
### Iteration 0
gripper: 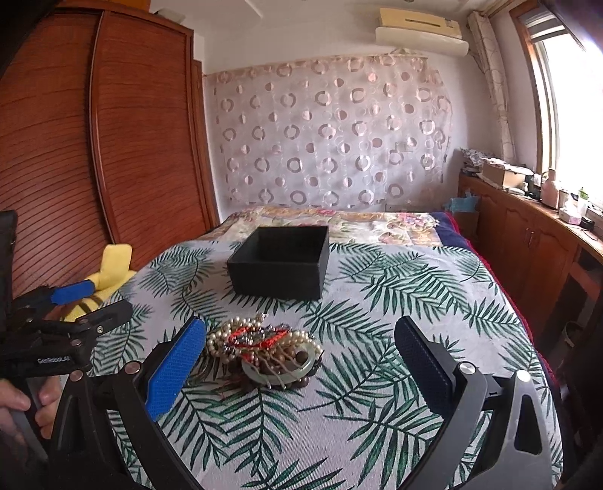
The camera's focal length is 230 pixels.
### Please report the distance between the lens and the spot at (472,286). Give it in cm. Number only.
27.8


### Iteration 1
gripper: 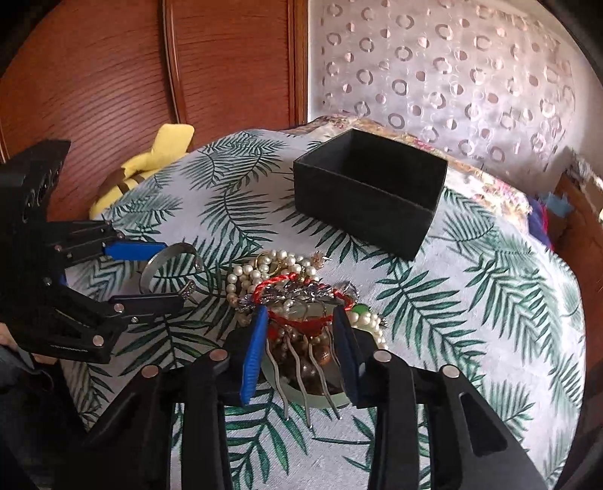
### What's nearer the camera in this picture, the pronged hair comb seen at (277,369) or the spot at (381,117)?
pronged hair comb seen at (277,369)

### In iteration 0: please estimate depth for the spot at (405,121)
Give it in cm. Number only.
163.3

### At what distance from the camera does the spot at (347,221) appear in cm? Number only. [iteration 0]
133.5


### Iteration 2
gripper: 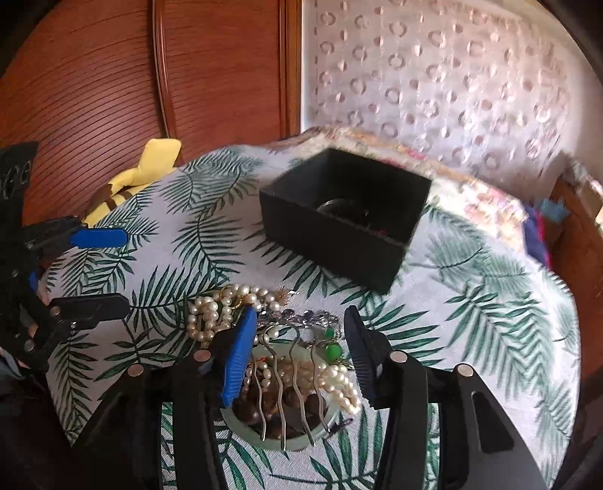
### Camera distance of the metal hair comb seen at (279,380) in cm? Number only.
11.3


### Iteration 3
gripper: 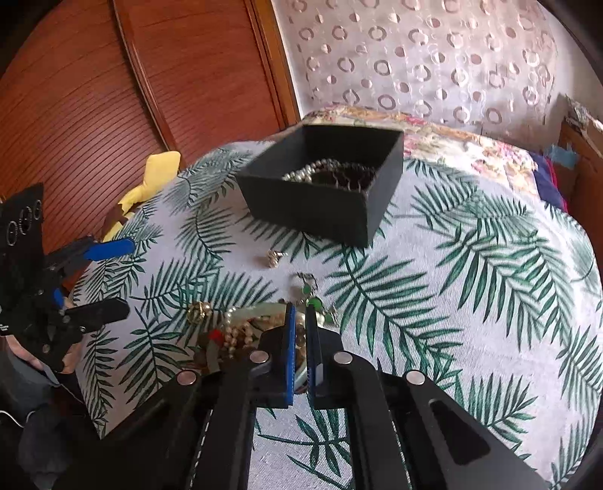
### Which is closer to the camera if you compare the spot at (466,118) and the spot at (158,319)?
spot at (158,319)

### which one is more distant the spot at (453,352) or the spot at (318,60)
spot at (318,60)


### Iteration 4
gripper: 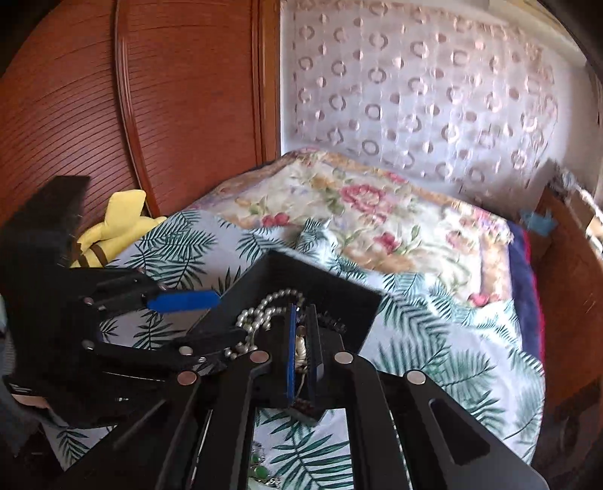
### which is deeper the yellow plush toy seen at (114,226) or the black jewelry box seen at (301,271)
yellow plush toy

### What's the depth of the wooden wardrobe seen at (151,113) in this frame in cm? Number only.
59.8

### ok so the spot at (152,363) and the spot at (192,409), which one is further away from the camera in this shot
spot at (152,363)


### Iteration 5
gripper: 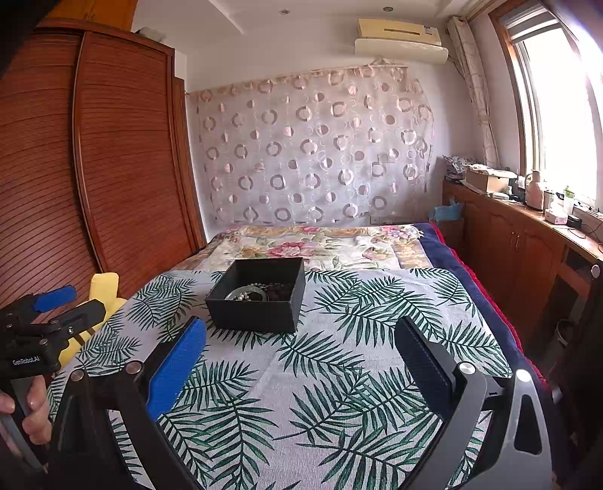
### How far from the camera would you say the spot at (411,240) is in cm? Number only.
121.0

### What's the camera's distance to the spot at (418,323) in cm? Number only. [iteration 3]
13.3

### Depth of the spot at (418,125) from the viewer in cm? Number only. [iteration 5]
165.9

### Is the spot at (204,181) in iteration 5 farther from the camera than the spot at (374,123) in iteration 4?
Yes.

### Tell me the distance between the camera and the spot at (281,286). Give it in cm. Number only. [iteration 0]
30.2

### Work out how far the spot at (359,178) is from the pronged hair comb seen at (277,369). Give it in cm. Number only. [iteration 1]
23.6

